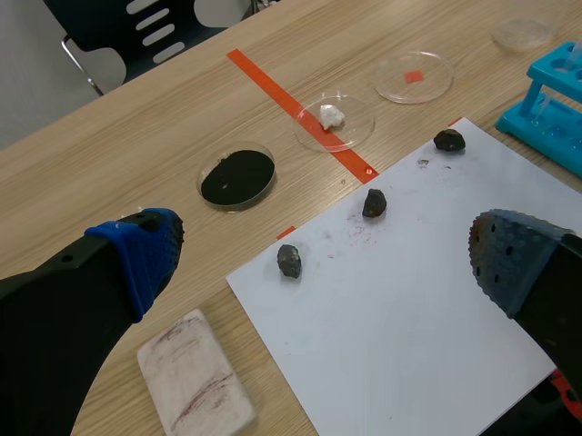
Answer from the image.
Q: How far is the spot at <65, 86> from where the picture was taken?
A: 96.5 cm
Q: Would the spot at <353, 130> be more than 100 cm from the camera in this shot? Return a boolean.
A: false
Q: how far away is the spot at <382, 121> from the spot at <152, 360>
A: 32.8 cm
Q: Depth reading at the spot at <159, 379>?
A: 27.6 cm
